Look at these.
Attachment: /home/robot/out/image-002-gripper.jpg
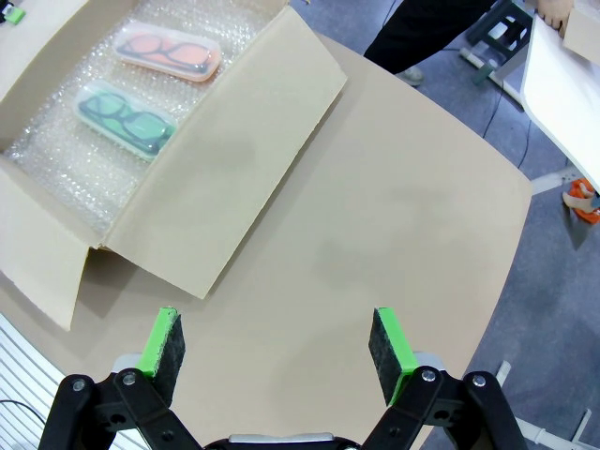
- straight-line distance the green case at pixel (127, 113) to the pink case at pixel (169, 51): 4.1 in.
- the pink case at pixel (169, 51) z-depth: 15.2 in.
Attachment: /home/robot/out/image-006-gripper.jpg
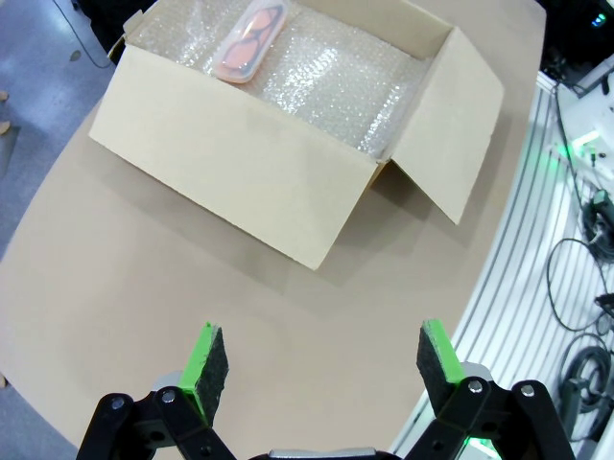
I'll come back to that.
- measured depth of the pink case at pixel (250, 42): 16.9 in.
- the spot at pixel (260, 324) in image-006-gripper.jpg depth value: 15.4 in.
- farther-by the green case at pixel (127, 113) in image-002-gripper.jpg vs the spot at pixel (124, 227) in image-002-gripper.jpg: 3.1 in.
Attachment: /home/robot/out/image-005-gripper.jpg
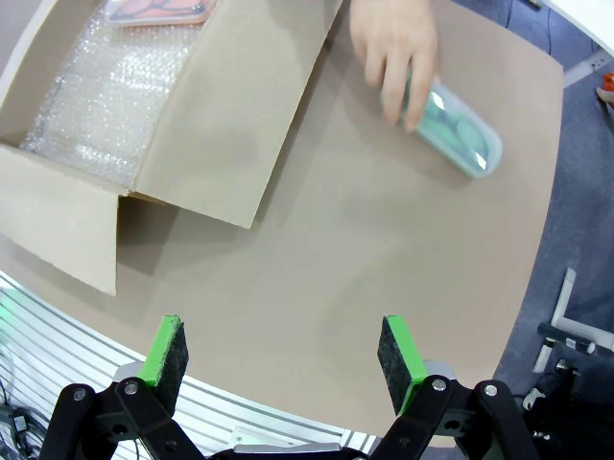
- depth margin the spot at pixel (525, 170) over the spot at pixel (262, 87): 2.3 in.
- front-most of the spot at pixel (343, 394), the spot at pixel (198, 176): The spot at pixel (198, 176).
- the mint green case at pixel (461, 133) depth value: 13.8 in.
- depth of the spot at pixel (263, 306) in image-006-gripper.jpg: 15.6 in.
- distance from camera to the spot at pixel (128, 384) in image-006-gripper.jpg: 14.2 in.
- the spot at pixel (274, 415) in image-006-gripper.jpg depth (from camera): 14.6 in.
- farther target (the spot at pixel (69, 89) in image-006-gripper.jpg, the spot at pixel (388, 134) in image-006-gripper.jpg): The spot at pixel (69, 89) in image-006-gripper.jpg.
